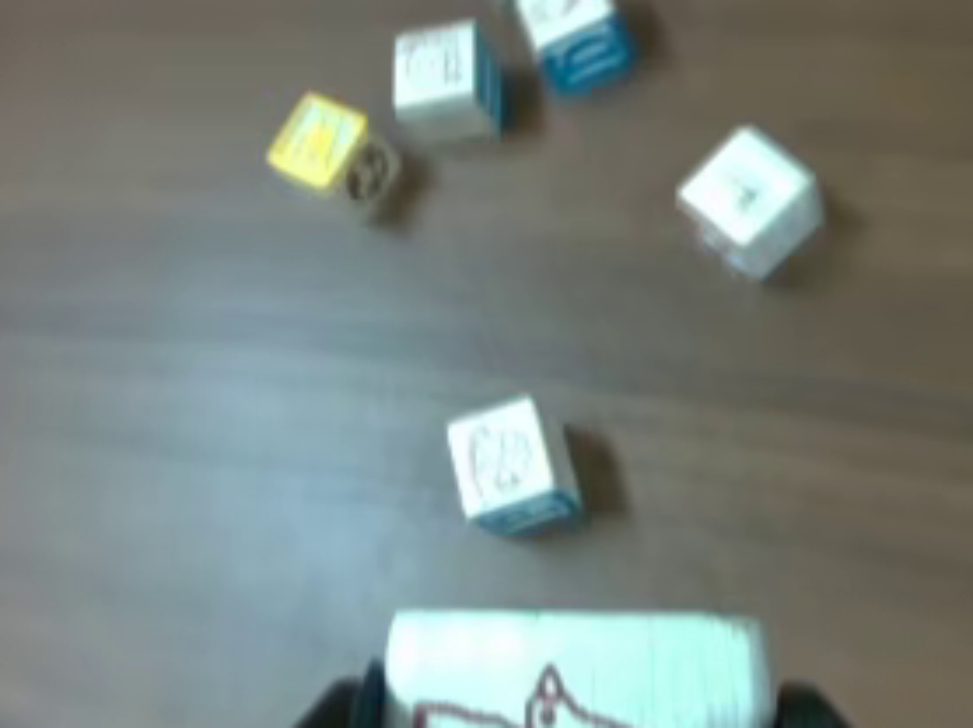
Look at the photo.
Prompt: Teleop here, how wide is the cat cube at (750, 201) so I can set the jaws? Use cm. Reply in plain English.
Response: About 4.0cm, judging by the image.

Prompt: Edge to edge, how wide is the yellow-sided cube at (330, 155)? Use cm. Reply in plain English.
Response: It measures about 4.3cm.

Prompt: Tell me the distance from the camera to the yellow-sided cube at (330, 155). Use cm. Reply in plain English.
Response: I'd estimate 39.7cm.

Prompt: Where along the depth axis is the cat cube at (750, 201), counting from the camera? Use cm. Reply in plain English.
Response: About 34.5cm.

